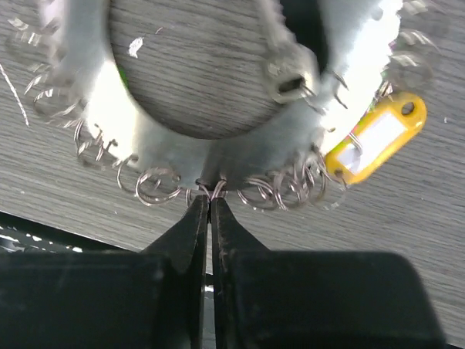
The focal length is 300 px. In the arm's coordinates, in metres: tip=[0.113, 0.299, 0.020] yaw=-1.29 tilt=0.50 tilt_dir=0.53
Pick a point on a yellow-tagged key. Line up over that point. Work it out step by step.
Yellow-tagged key: pixel (376, 137)
Going straight down, the gripper lands at: (212, 193)
Gap right in the image ≈ 0.070 m
Gap up in the image ≈ 0.038 m
Image right, in the arm's axes = (cos(yaw), sin(yaw)) = (cos(-1.29), sin(-1.29)) = (0.277, -0.961)
Image up, in the arm's axes = (-sin(yaw), cos(yaw)) = (0.961, 0.277)
Move = gap right × image right + gap up × image up = 0.070 × (0.277, -0.961) + 0.038 × (0.961, 0.277) = (0.056, -0.057) m
Target = tip + move = (0.113, 0.299) + (0.056, -0.057) = (0.169, 0.242) m
Length of the move = √(0.056² + (-0.057)²) = 0.080 m
Already lined up (within 0.02 m)? 0.080 ≥ 0.02, so no
